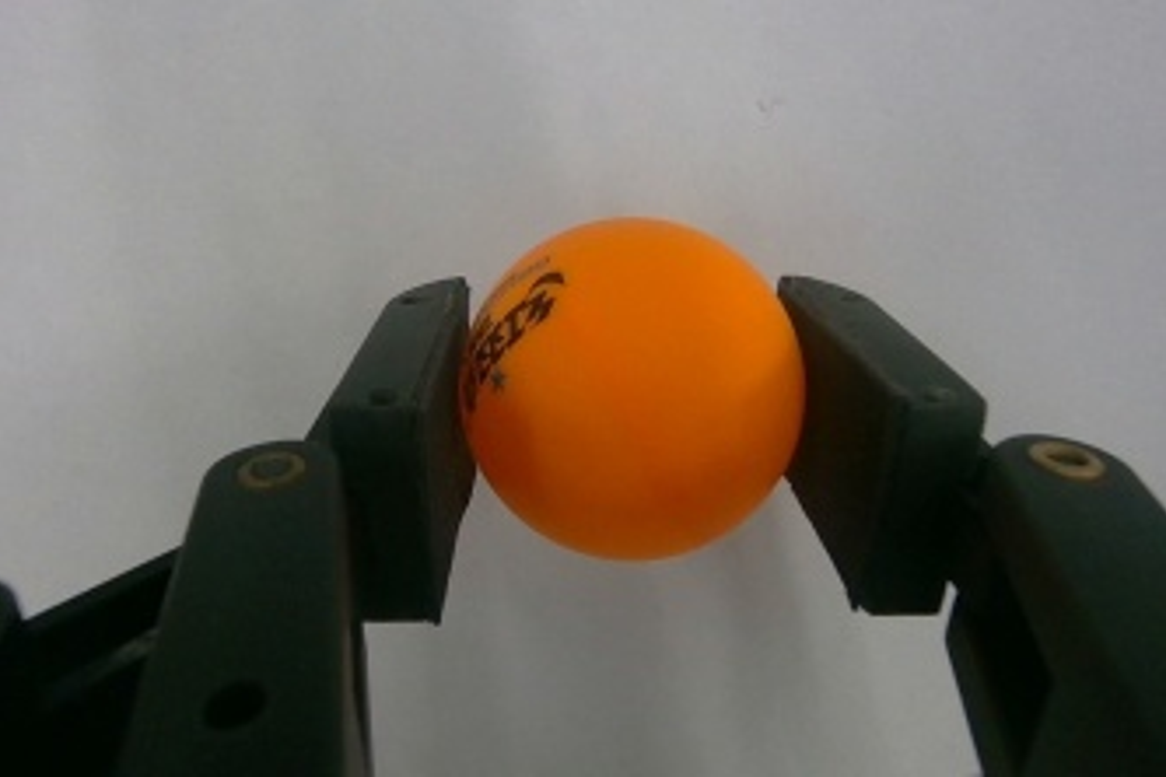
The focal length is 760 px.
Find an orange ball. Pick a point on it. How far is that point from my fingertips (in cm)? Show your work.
Where the fingertips would meet: pixel (629, 401), depth ~ 11.2 cm
Orange ball: pixel (635, 358), depth ~ 8.0 cm
Forward = object depth - fingertip depth = 8.0 - 11.2 = -3.2 cm
Right of the fingertips ~ -0.2 cm
Down from the fingertips ~ -0.6 cm
Straight-line distance = sqrt(forward**2 + right**2 + down**2) = sqrt((-3.2)**2 + (-0.2)**2 + (-0.6)**2) = 3.3 cm
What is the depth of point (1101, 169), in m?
0.129
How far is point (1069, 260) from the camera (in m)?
0.129
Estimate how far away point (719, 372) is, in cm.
8.1
